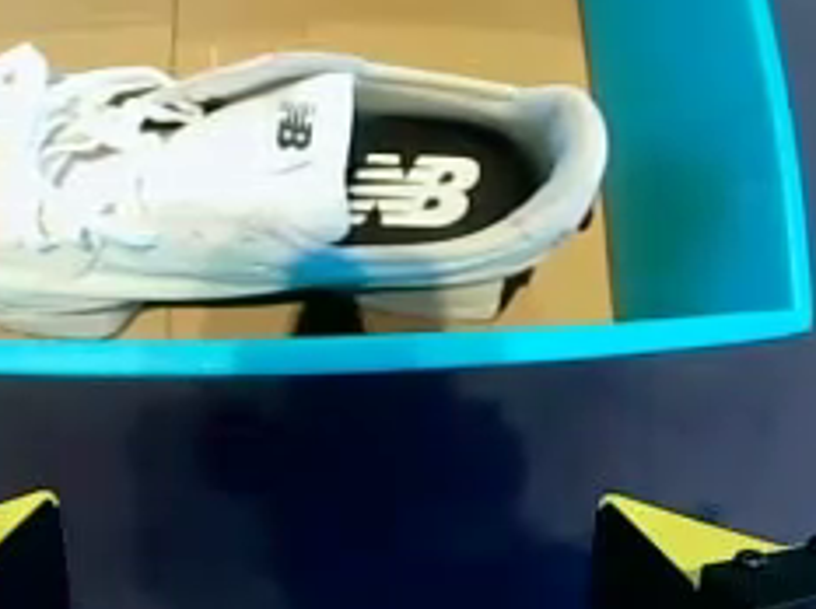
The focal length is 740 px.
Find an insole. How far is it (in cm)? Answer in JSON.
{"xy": [429, 183], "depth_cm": 28.8}
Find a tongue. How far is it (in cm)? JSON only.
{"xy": [257, 159], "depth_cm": 21.7}
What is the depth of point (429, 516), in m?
0.321
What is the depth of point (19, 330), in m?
0.275
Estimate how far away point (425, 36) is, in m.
0.352
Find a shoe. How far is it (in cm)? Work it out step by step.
Pixel: (47, 204)
Opposite edges: (228, 300), (234, 69)
Span in the image = √((234 − 228)² + (300 − 69)²) = 231 px
Real span ≈ 7.6 cm
Depth = focal length × real span / span in the image = 740 × 7.6 / 231 = 24.3 cm
